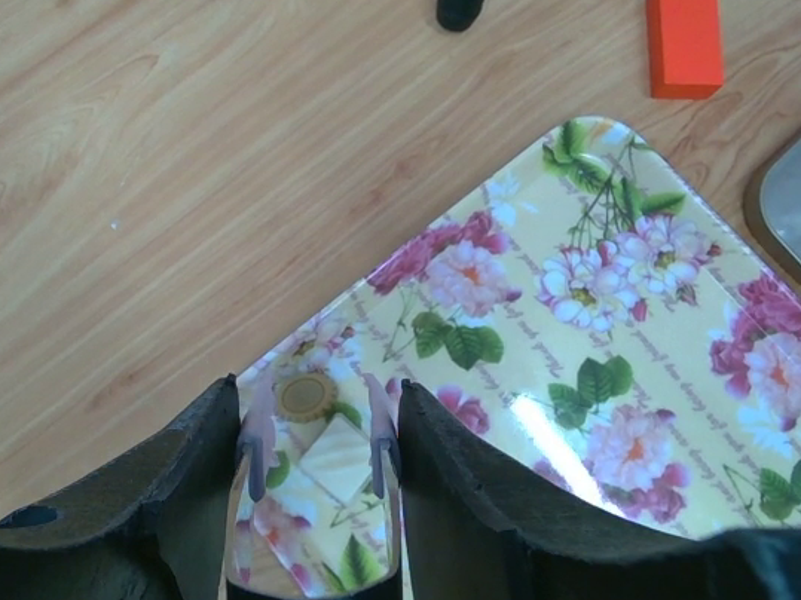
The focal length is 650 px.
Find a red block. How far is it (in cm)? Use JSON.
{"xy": [682, 12], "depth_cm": 27.0}
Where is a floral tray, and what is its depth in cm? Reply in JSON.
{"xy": [578, 306], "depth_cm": 25.8}
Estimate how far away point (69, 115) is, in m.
0.286
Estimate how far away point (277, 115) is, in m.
0.282
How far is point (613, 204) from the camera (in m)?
0.266
